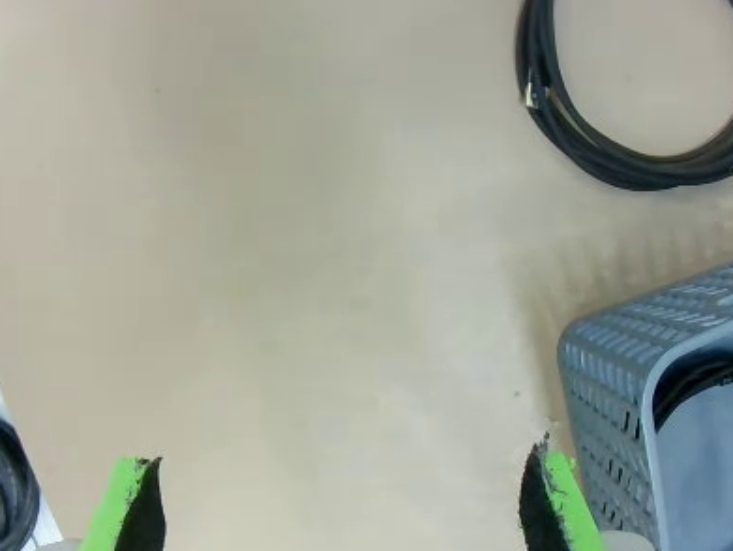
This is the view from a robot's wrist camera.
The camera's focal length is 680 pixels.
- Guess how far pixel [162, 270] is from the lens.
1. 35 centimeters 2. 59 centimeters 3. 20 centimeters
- 1.
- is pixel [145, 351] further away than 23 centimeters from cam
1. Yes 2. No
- 1.
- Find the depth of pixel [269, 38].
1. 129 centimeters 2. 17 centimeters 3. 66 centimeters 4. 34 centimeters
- 4.
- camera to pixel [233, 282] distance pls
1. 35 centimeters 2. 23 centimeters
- 1.
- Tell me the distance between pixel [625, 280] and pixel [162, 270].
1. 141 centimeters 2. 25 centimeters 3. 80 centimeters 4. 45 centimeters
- 2.
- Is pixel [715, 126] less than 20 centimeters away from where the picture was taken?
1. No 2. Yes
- 1.
